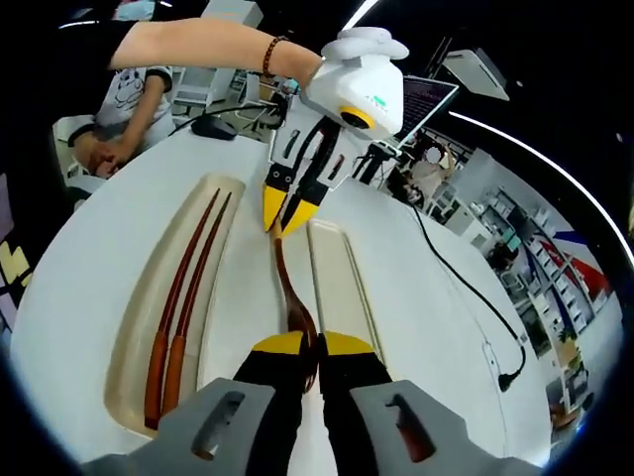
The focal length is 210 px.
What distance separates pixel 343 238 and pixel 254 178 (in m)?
0.15

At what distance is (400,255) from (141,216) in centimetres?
34.6

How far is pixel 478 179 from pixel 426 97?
200.57 inches

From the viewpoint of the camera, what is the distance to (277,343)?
3.42 inches

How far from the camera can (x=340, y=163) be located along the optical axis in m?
0.19

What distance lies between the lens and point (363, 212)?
0.36 meters

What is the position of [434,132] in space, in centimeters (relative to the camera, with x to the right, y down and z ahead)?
(331.5, -291.5, 459.0)

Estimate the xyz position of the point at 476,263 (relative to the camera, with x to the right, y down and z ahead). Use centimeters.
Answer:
(57.3, 9.0, 57.5)

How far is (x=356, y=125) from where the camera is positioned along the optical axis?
136 mm

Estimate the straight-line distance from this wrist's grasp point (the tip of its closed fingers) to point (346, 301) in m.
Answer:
0.07

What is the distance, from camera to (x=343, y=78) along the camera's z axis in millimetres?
101

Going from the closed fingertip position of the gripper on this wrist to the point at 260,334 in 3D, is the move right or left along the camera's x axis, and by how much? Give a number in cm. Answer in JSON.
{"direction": "left", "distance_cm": 4.9}

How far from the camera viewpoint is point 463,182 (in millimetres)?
4104

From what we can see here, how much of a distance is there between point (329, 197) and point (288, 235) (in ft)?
0.48

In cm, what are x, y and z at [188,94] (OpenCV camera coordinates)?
(-137.8, -156.9, 159.3)

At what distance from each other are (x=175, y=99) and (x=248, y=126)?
99.2 centimetres

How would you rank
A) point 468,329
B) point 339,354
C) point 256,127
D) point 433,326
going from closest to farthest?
point 339,354
point 433,326
point 468,329
point 256,127

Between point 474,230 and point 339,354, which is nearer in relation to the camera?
point 339,354

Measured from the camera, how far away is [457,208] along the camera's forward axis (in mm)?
2674

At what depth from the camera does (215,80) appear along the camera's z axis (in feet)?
5.67

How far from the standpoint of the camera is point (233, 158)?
0.30 meters

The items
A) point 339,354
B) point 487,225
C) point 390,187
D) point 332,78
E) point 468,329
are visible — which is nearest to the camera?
point 339,354

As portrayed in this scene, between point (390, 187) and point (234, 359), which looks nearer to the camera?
point (234, 359)

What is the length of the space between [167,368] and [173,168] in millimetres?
236

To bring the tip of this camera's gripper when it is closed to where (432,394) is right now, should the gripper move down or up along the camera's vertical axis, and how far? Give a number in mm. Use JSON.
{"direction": "down", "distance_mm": 99}

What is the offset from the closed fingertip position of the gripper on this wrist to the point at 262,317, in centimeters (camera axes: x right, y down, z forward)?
(-4.9, 0.2, 1.4)

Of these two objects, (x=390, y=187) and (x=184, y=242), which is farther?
(x=390, y=187)
